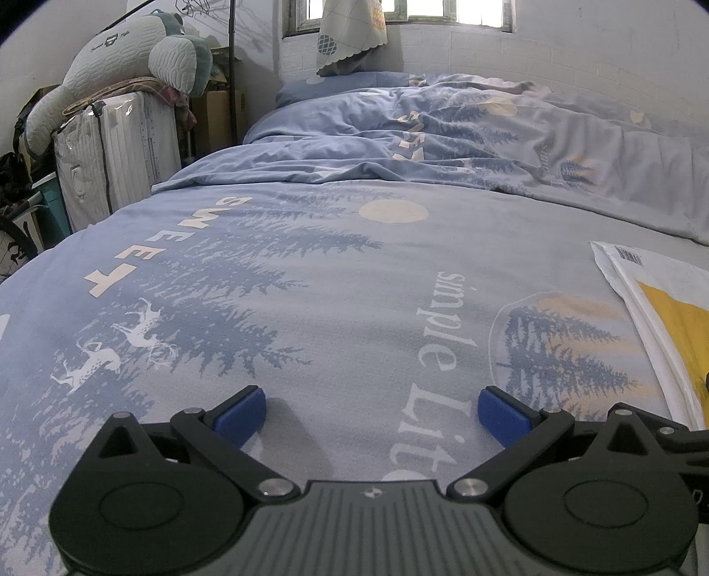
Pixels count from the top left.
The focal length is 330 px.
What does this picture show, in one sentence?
A black two-fingered gripper is positioned over a bed with printed bedding in a cluttered room.
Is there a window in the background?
Yes, above the far end of the bed.
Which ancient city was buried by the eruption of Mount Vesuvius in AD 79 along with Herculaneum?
Pompeii
Quick one: depth of pixel (381, 130)?
75.3 centimeters
Estimate the distance from the camera to the rumpled blue duvet near (465, 132).
64.9 centimeters
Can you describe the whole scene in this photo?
A black gripper with blue fingertip pads is held over a bed covered in blue-grey printed fabric, with more rumpled bedding at the far end. A white and yellow package lies on the right, and a large plush toy rests on a pale suitcase at the left. Behind the bed are a pale wall and a window.
